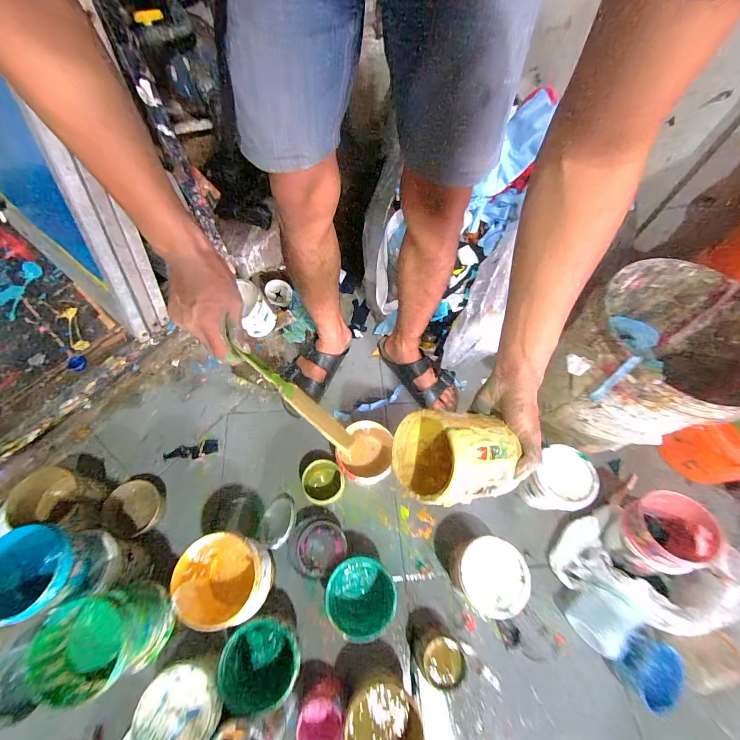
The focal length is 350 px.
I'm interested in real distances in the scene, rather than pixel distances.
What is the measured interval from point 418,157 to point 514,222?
32.4cm

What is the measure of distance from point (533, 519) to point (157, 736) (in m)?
0.792

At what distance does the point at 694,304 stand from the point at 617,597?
1.956ft

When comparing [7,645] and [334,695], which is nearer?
[334,695]

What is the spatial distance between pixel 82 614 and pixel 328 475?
47.4cm

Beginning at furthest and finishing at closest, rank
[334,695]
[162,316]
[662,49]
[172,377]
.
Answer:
1. [172,377]
2. [162,316]
3. [334,695]
4. [662,49]

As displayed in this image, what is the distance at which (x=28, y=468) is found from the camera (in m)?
0.816

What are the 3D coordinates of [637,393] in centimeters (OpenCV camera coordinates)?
(45.2, 3.9, 59.2)

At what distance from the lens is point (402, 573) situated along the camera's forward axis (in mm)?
740

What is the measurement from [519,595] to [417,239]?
655 millimetres

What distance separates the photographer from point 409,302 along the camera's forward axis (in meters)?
0.724

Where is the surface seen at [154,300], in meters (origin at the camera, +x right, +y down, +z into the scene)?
(-0.485, -0.156, 0.783)

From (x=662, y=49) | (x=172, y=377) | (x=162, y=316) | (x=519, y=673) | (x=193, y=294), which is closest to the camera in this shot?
(x=662, y=49)

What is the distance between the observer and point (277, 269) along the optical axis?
1.096m

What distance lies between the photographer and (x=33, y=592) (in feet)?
1.817

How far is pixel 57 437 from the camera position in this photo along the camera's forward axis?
0.831m

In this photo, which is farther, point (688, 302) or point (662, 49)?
point (688, 302)

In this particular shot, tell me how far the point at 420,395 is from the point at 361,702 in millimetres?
622

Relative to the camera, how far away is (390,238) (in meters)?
0.846

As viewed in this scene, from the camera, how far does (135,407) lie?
87.7 centimetres

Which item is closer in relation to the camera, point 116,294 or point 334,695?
point 334,695

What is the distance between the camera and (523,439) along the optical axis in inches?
16.44

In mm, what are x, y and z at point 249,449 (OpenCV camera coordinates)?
(-294, 194, 845)
